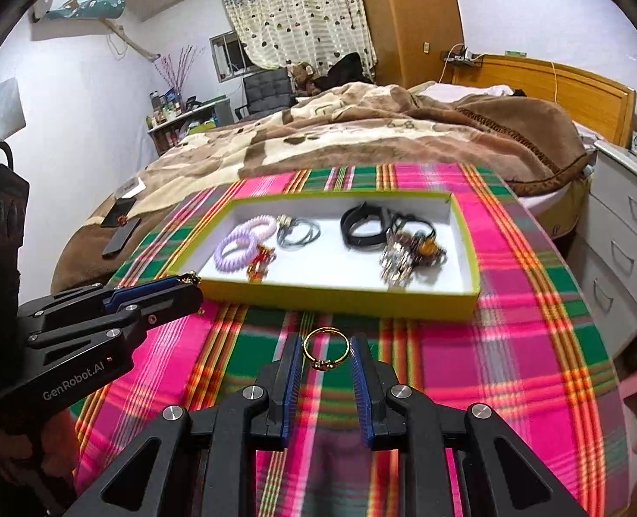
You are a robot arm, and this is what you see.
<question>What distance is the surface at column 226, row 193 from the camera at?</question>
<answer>Roughly 458 millimeters.</answer>
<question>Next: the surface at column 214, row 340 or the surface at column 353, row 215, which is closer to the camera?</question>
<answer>The surface at column 214, row 340.</answer>
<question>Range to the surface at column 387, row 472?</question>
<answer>Roughly 109 millimeters.</answer>
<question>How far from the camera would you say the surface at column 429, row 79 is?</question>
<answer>Roughly 1510 millimeters.</answer>
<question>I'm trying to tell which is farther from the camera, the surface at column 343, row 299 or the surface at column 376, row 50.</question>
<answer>The surface at column 376, row 50.</answer>
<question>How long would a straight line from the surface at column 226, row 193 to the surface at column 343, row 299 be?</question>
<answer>Roughly 360 millimeters.</answer>
